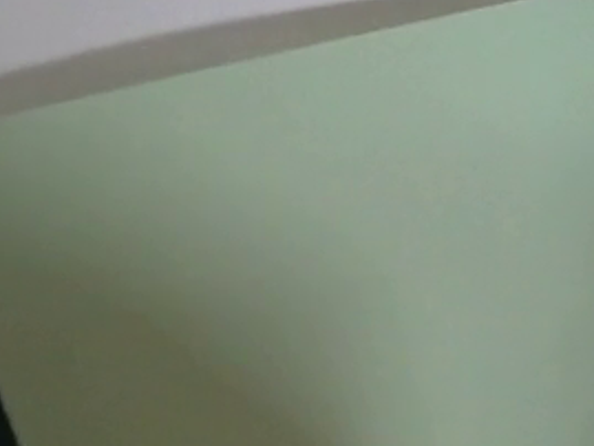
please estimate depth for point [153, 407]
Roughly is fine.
Around 83 mm.
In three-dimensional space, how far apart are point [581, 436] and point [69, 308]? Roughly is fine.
Somewhere around 75 mm.
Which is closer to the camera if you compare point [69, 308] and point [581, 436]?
Point [69, 308] is closest.
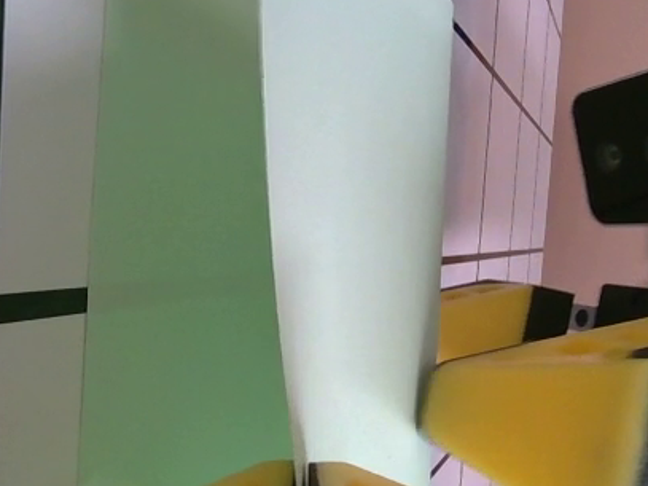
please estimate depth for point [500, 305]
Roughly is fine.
Around 193 mm.
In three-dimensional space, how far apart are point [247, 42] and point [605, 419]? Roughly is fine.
Somewhere around 98 mm.
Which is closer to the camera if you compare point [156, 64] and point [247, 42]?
Point [156, 64] is closest.
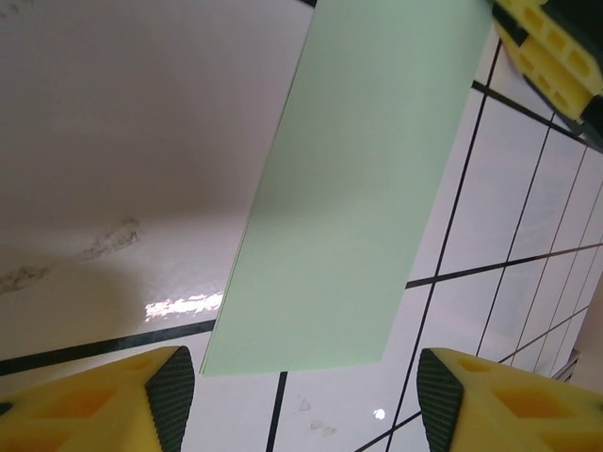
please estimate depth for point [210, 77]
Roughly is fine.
Around 94 mm.
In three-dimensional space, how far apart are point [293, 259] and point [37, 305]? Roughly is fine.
Somewhere around 75 mm.
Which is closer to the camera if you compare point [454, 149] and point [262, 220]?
Point [262, 220] is closest.
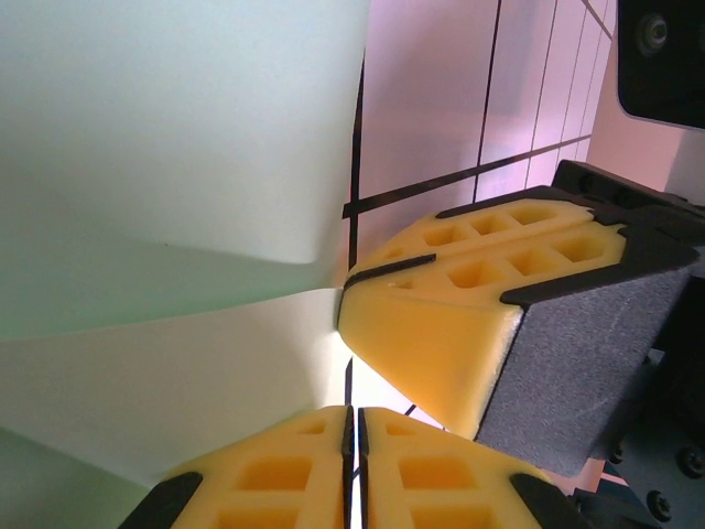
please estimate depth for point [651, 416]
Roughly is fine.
Around 108 mm.
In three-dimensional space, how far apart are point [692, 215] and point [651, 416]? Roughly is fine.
Somewhere around 50 mm.
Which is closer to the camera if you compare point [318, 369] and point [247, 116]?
Point [247, 116] is closest.
